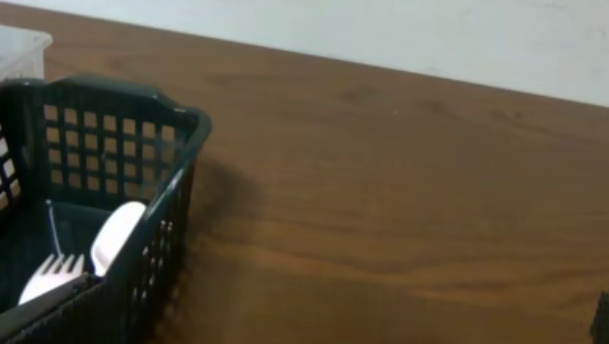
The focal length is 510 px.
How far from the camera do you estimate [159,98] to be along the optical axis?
0.306m

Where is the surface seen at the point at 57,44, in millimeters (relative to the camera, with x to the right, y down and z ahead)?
(-258, -134, 549)

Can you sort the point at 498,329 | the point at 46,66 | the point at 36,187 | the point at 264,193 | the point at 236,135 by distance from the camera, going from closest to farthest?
the point at 498,329, the point at 36,187, the point at 264,193, the point at 236,135, the point at 46,66

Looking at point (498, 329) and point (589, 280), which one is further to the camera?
point (589, 280)

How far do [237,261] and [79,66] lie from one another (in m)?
0.303

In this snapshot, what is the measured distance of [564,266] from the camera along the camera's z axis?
36.0 centimetres

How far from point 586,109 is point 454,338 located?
421 mm

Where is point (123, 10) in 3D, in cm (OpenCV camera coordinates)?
(-21.1, -19.1, 60.6)

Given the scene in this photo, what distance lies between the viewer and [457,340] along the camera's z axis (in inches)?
11.77

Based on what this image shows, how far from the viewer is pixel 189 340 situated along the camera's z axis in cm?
28.3

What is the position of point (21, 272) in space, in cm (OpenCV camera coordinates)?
(-15.5, 5.5, 29.8)

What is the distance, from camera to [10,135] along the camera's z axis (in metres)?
0.313

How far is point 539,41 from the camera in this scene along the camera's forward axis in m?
0.563

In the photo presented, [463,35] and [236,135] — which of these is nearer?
[236,135]

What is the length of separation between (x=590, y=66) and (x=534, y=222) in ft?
0.942

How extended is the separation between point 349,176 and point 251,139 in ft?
0.306

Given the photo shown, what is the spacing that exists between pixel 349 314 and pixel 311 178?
13.3 cm

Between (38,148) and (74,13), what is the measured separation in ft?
1.170

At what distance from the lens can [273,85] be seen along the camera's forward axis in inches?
21.04

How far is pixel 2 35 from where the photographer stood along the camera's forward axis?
1.160 feet

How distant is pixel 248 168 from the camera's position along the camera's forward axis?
413mm

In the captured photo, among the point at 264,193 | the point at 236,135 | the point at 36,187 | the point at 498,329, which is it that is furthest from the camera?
the point at 236,135

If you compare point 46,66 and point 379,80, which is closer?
point 46,66
